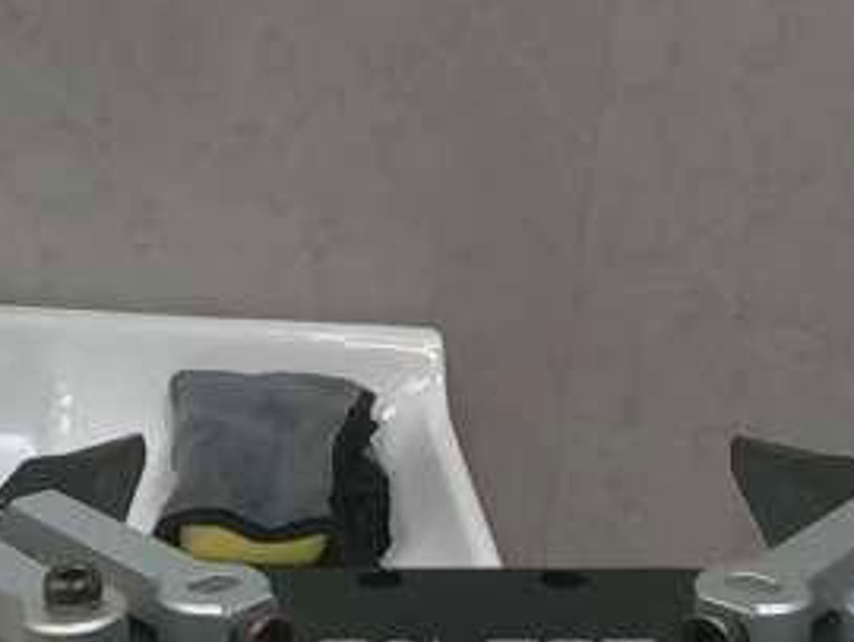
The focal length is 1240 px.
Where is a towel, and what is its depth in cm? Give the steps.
Pixel: (264, 434)
Edge pixels: (166, 469), (384, 469)
Span in the image = 384 − 166 = 218 px
Real span ≈ 10.4 cm
Depth = focal length × real span / span in the image = 1240 × 10.4 / 218 = 59.2 cm
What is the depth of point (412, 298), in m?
0.735
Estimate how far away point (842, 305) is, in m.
0.764
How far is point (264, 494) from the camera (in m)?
0.561
